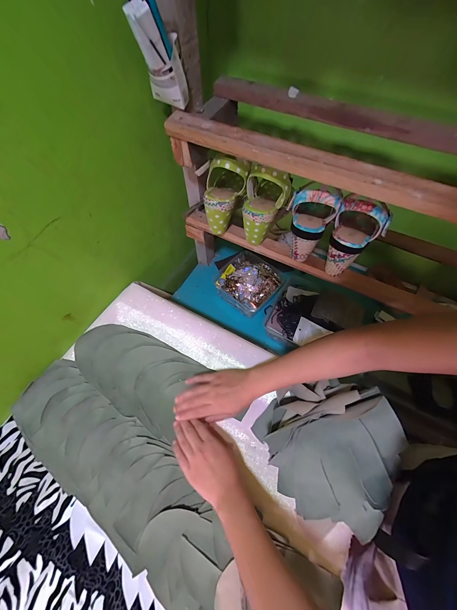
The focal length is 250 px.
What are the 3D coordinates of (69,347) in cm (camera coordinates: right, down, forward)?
(-33.4, 8.8, 52.5)

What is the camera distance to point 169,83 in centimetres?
38.6

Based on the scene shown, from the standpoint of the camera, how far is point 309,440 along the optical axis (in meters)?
0.42

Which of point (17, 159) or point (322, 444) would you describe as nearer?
point (17, 159)

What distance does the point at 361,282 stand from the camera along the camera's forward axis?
47.5 centimetres

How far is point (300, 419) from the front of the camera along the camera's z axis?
38.8 cm

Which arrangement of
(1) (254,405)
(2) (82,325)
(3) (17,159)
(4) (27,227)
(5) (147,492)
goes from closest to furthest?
(3) (17,159), (4) (27,227), (5) (147,492), (1) (254,405), (2) (82,325)

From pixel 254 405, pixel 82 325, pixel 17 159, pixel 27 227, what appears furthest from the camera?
pixel 82 325

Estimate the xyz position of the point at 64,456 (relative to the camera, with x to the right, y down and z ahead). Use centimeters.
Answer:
(-27.6, 25.3, 41.9)

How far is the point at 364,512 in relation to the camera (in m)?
0.39

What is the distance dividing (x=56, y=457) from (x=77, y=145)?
0.50m

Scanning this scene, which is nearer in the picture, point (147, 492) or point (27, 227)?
point (27, 227)

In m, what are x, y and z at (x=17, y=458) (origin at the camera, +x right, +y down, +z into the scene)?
(-0.363, 0.264, 0.431)

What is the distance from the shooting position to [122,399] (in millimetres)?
471

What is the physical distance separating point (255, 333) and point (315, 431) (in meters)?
0.31

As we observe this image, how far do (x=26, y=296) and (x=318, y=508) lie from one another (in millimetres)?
578

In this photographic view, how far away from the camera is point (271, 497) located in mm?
413

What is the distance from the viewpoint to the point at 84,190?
16.02 inches

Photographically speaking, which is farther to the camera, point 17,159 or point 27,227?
point 27,227

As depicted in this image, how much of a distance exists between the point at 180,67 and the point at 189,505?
686 mm

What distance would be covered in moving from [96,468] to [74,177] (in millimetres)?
467

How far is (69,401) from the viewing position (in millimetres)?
470

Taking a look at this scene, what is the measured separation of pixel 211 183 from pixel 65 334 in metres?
0.47
